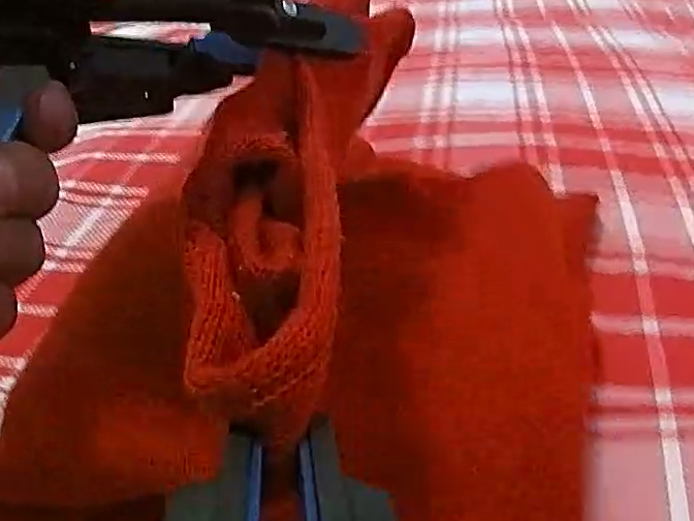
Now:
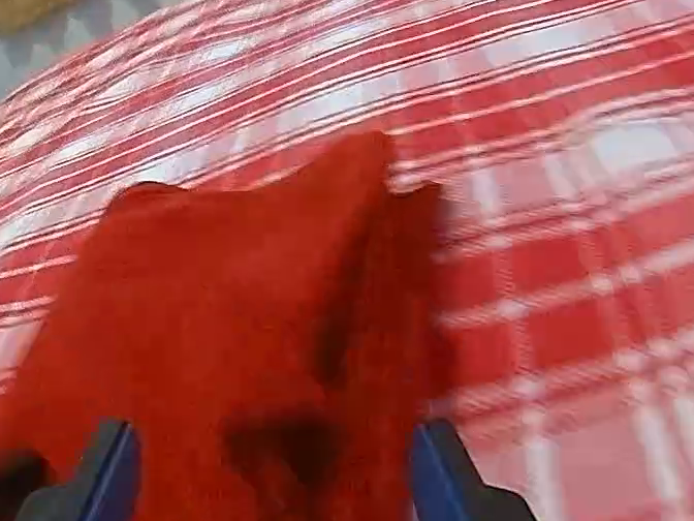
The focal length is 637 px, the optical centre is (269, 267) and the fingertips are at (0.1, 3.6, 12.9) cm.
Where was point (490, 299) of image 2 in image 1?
[633, 312]
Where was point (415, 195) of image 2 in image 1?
[574, 202]
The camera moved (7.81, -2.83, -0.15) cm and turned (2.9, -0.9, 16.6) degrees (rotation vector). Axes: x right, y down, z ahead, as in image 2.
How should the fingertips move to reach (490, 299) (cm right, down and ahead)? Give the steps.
Same point in image 1: (633, 312)
Lens distortion: too large to triangulate
Depth by eye ≈ 25.1 cm
Right of the camera ≈ 9.1 cm
Down from the camera ≈ 1.3 cm
Offset = (right, down, depth) − fingertips = (9.1, 1.3, 25.1) − (0.1, 3.6, 12.9) = (9.0, -2.3, 12.2) cm
Would the fingertips close on that exact spot? no
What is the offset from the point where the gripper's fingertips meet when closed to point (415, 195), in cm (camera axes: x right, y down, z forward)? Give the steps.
Same point in image 1: (574, 202)
Lens distortion: too large to triangulate
Depth by eye ≈ 31.1 cm
Right of the camera ≈ 7.3 cm
Down from the camera ≈ -3.6 cm
Offset = (right, down, depth) − fingertips = (7.3, -3.6, 31.1) − (0.1, 3.6, 12.9) = (7.2, -7.2, 18.2) cm
Would the fingertips close on that exact spot? no
